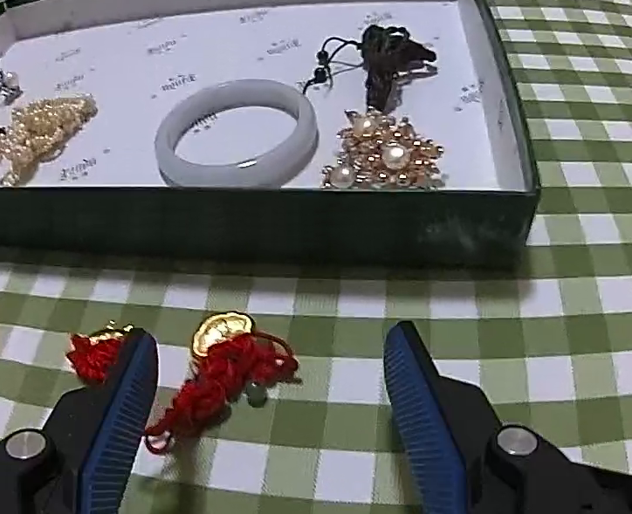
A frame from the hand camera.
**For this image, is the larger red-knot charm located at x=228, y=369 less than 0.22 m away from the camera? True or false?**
True.

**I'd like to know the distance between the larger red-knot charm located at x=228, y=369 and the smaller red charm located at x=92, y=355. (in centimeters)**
4.2 cm.

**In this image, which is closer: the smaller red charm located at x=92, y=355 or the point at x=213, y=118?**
The smaller red charm located at x=92, y=355.

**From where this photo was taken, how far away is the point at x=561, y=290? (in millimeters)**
162 mm.

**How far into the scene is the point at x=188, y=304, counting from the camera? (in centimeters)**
17.3 cm.

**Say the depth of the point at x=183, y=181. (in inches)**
8.0 in.

